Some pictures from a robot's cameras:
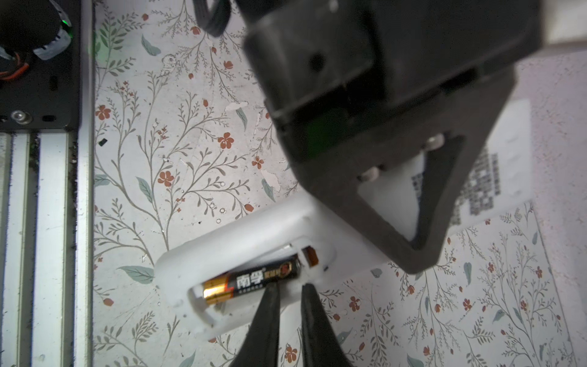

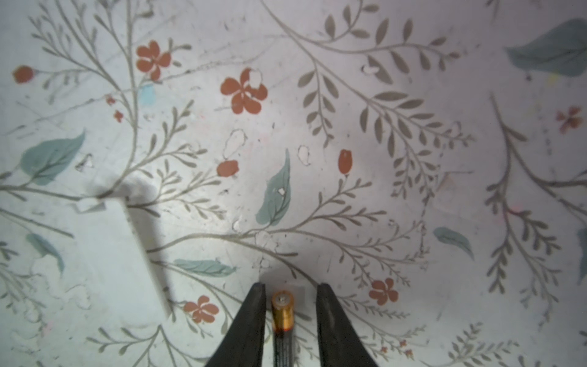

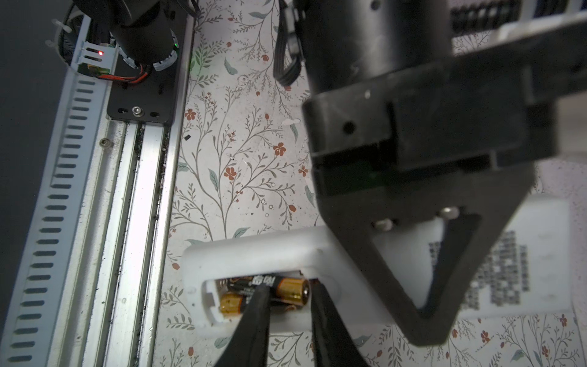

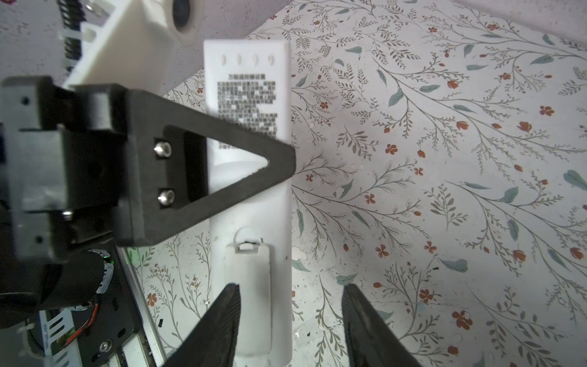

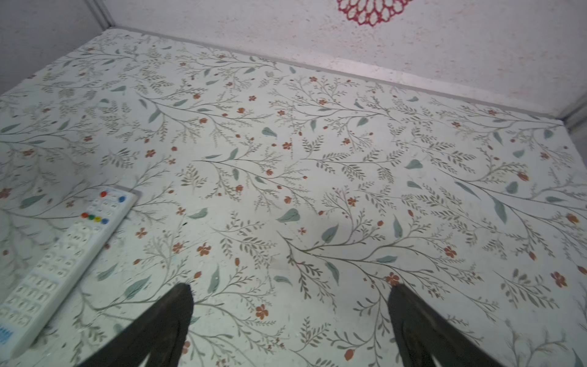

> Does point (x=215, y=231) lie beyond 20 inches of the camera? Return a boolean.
false
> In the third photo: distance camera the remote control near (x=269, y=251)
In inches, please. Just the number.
3.9
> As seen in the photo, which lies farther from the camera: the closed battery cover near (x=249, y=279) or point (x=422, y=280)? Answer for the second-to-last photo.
point (x=422, y=280)
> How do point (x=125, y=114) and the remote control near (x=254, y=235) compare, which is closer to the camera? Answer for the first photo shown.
remote control near (x=254, y=235)
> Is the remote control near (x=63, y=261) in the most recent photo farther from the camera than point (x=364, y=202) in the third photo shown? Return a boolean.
true
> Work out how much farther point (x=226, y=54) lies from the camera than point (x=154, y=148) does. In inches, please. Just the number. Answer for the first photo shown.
1.7
